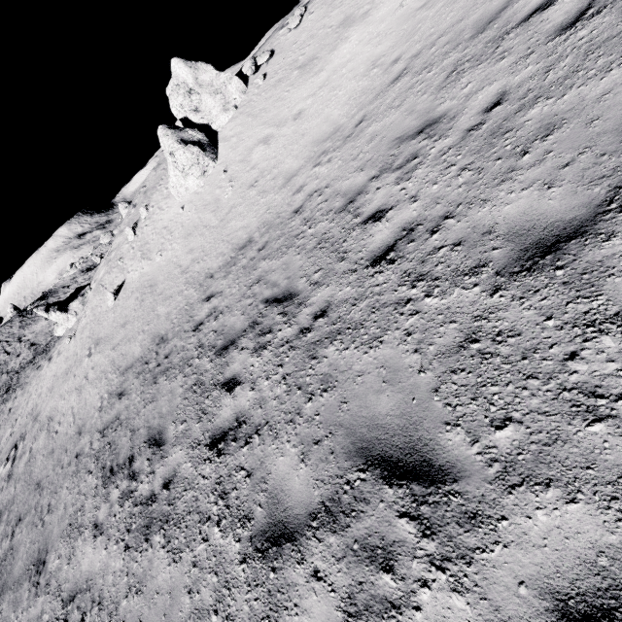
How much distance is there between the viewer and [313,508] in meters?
3.35

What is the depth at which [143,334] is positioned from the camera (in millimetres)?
11164

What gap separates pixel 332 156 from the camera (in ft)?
27.3

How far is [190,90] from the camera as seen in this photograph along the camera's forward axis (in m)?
15.2

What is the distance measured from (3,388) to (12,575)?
2937 centimetres

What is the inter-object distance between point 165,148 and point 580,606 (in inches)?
678

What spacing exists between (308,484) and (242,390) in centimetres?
246

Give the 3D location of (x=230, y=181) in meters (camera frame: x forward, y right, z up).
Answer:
(12.81, -3.30, 5.35)

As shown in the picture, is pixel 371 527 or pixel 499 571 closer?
pixel 499 571

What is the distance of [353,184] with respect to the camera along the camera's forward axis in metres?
6.77

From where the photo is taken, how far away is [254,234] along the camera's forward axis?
9695 millimetres

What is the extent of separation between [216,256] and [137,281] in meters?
6.07

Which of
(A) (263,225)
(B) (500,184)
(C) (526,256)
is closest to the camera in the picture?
(C) (526,256)

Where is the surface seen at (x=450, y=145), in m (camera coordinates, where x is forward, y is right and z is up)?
(5.04, 2.26, 2.68)

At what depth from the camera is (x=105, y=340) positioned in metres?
13.2

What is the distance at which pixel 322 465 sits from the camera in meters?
3.56

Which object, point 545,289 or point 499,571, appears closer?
point 499,571

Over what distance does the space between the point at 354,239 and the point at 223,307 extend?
13.7 feet

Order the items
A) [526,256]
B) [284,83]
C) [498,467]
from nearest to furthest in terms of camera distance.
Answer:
[498,467] < [526,256] < [284,83]

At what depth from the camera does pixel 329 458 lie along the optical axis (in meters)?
3.54

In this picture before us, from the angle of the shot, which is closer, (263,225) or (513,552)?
(513,552)

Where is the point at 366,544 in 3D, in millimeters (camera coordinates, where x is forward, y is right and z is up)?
(2777, 499, -2087)

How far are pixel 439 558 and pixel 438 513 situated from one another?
290 mm
